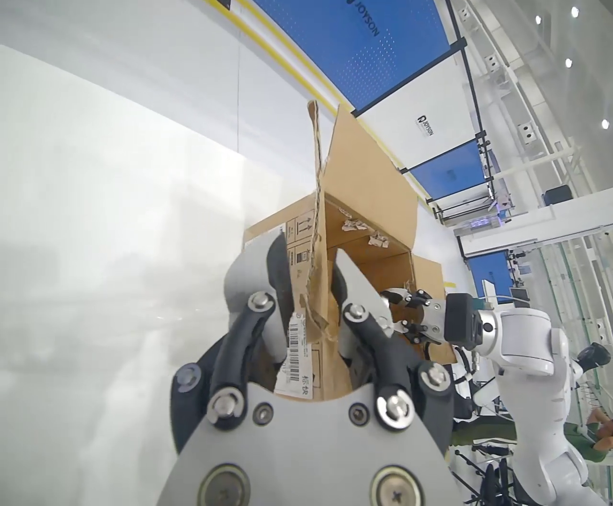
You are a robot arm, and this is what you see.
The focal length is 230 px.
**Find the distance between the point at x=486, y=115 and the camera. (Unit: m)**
4.659 m

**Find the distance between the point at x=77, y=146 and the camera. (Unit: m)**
0.229 m

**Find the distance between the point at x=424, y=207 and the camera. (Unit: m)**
4.138 m

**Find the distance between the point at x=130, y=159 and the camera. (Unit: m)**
0.268 m

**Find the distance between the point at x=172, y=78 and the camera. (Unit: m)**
1.023 m

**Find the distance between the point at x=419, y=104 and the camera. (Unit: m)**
2.298 m

